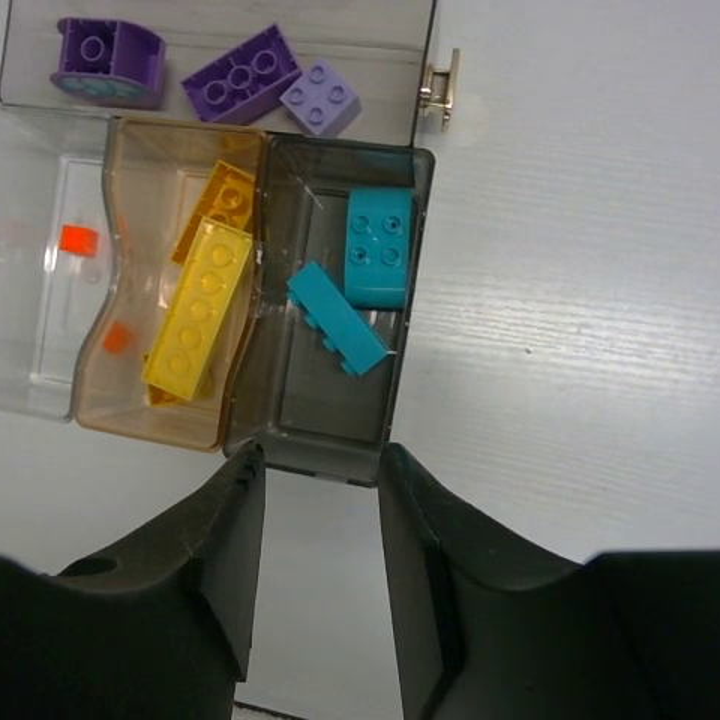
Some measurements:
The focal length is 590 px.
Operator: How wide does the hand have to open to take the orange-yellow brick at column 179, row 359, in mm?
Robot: around 30 mm
